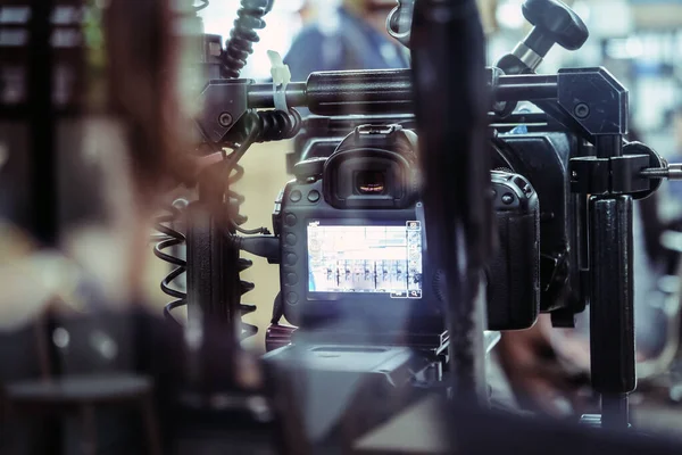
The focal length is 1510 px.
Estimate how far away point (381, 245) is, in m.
0.81
